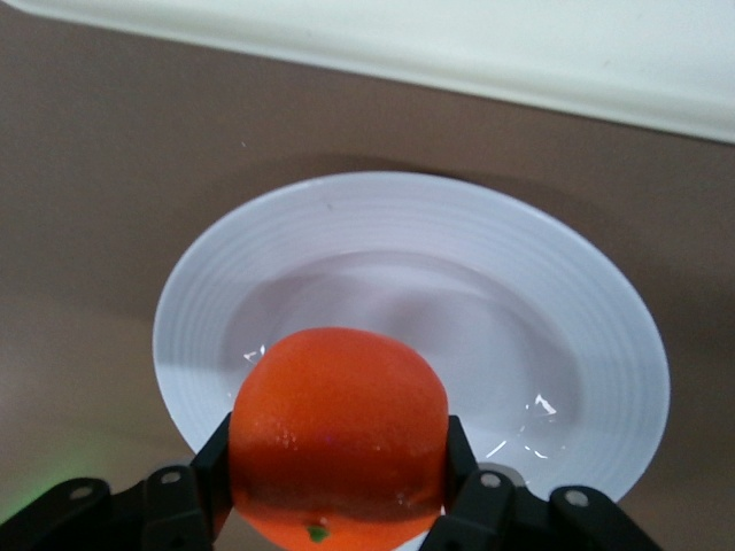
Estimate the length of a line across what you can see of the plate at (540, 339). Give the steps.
Real size ~ 19.6 cm
Opposite edges: (163, 291), (665, 361)
Size in pixels = sqrt((665 - 163)**2 + (361 - 291)**2) = 507 px
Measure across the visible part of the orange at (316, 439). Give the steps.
Real size ~ 6.4 cm
Opposite edges: (230, 439), (445, 439)
Size in pixels = 445 - 230 = 215 px
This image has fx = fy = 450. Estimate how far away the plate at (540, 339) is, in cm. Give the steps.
Distance from the camera = focal length * real size / size in pixels = 450 * 19.6 / 507 = 17.4 cm
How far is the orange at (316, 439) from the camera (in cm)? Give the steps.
Distance from the camera = focal length * real size / size in pixels = 450 * 6.4 / 215 = 13.4 cm
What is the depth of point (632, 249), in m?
0.173
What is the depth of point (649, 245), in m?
0.171
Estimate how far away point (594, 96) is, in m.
0.148
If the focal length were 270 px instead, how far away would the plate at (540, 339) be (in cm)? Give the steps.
Distance from the camera = focal length * real size / size in pixels = 270 * 19.6 / 507 = 10.4 cm
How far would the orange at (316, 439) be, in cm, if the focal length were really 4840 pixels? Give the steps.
Distance from the camera = focal length * real size / size in pixels = 4840 * 6.4 / 215 = 144.1 cm
